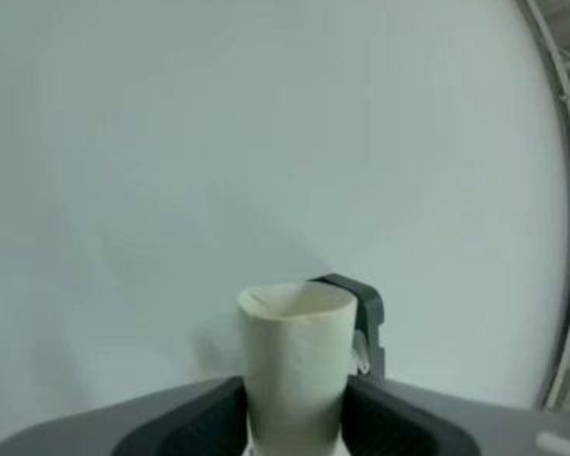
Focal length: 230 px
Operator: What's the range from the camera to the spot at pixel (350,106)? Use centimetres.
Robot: I'd estimate 29.5 cm.
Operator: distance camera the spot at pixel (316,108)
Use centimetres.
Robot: It's 28.1 cm away.
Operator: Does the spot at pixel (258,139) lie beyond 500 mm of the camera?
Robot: No
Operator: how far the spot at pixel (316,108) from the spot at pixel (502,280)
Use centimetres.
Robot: Around 53.1 cm, point to point.
